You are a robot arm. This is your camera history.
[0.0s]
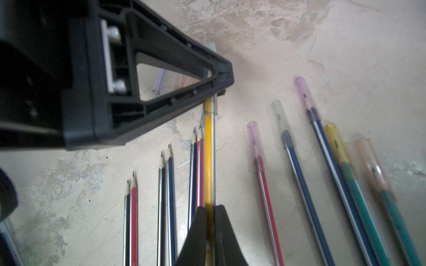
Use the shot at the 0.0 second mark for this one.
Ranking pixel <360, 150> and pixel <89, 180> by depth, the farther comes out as pixel <89, 180>.
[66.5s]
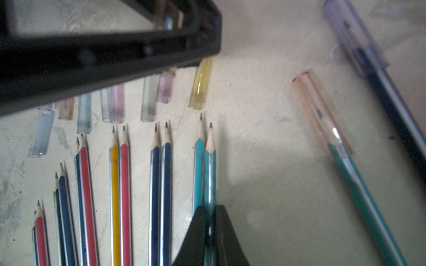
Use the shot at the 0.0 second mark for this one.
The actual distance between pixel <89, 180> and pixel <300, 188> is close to two hundred fifty-seven millimetres.
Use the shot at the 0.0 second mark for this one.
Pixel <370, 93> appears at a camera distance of one hundred forty-two millimetres.
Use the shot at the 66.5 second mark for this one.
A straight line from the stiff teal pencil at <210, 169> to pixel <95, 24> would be two hundred ten millimetres long.
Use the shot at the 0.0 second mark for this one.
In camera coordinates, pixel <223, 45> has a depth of two hundred two millimetres.
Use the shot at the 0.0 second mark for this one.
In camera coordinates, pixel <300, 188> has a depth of one hundred thirty-four millimetres.
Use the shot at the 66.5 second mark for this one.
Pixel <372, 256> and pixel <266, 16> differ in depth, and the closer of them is pixel <372, 256>.
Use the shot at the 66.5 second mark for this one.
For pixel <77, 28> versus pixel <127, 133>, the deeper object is pixel <77, 28>.
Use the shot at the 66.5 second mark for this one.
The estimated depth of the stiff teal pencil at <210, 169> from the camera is one hundred four millimetres.
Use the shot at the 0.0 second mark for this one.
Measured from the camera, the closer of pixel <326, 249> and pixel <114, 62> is pixel <114, 62>.
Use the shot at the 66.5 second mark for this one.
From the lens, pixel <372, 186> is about seventy-six millimetres away.
